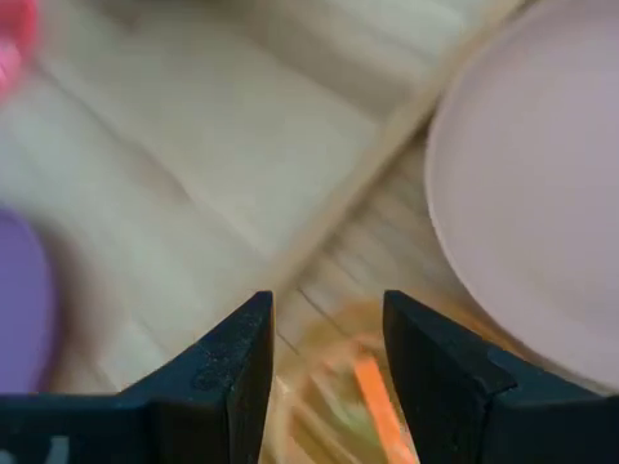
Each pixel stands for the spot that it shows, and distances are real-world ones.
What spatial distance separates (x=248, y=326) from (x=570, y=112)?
0.204 metres

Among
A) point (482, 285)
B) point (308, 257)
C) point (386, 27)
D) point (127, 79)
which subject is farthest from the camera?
point (127, 79)

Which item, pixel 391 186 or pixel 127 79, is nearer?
pixel 391 186

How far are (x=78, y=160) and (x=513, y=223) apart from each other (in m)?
0.312

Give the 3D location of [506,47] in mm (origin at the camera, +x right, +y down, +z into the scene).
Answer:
(99, -93, 213)

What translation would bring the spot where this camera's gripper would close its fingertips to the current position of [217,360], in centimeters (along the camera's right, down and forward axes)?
(-2.1, 0.1, -4.3)

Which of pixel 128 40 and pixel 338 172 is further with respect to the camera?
pixel 128 40

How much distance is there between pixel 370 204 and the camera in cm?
24.0

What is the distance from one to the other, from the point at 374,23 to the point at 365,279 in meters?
0.167

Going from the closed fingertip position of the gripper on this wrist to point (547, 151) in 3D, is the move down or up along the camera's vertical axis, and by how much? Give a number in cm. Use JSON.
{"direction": "up", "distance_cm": 5.9}

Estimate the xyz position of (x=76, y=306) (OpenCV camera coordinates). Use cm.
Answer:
(-16.6, 5.3, 29.0)

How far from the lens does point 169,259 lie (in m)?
0.275

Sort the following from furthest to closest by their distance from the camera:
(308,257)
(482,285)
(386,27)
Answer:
1. (386,27)
2. (308,257)
3. (482,285)

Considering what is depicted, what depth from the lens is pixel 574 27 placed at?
0.689 ft

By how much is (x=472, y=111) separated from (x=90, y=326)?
27.4cm

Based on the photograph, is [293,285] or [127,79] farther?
[127,79]

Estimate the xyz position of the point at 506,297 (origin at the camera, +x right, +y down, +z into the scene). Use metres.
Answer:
(0.088, 0.029, 0.190)

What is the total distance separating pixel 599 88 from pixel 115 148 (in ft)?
1.016

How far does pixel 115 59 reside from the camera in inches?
13.40

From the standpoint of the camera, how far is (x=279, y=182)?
0.265 metres

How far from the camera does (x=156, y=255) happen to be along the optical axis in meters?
0.280

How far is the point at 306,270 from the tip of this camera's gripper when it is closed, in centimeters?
13.4

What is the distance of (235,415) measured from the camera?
2.39 inches

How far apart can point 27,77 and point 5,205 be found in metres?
0.123

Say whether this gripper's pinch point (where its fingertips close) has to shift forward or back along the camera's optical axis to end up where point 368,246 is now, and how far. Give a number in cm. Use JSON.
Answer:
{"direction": "forward", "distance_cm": 12.5}

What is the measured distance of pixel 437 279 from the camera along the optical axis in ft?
0.717

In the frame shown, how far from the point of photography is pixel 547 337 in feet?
0.594
